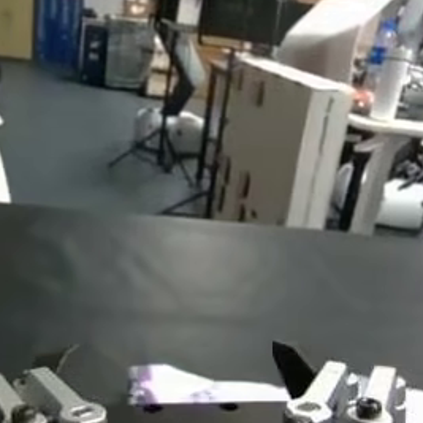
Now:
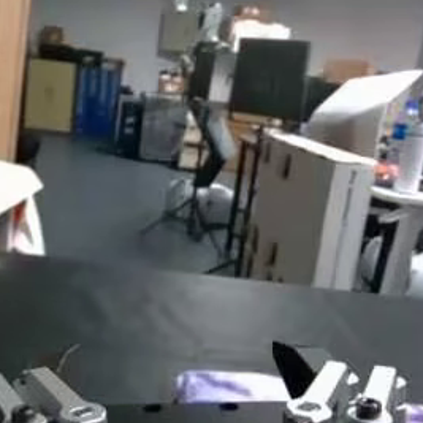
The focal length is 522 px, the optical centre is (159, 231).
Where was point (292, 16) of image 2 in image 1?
out of view
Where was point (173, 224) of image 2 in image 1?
[142, 154]
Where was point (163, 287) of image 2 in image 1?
[137, 234]
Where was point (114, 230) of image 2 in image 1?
[82, 162]
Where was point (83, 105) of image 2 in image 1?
[44, 29]
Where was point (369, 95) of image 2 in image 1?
[344, 16]
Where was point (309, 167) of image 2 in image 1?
[284, 94]
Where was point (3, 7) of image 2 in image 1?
out of view
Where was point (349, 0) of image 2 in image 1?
out of view
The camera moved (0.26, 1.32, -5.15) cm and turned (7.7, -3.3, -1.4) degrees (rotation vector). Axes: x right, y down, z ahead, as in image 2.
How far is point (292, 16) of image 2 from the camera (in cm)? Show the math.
Match in image 1: out of view, so can't triangulate
Depth ≈ 660.2 cm
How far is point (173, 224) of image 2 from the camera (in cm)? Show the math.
Match in image 1: (142, 154)
Lens distortion: small
Without the rotation = (142, 154) rotated by (-7.7, 3.3, 1.4) degrees = (173, 225)
Disparity in y = 225 − 224 = 1 px, too small to triangulate
Depth ≈ 392.3 cm
